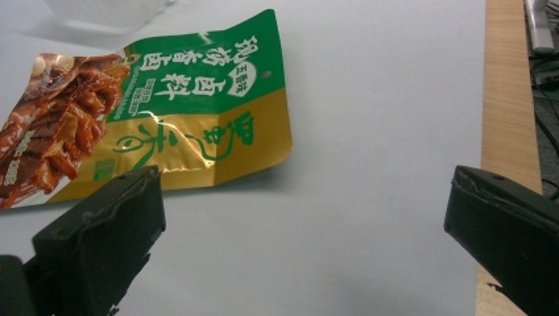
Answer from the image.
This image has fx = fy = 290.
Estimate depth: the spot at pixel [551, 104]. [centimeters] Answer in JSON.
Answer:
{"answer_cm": 108.8}
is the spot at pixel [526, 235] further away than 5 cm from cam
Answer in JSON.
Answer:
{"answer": true}
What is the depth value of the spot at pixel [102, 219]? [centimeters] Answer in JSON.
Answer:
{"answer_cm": 6.1}
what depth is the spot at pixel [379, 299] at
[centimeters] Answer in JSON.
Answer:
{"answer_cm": 13.6}
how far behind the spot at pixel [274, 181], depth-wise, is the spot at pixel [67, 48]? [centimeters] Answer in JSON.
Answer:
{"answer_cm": 13.7}
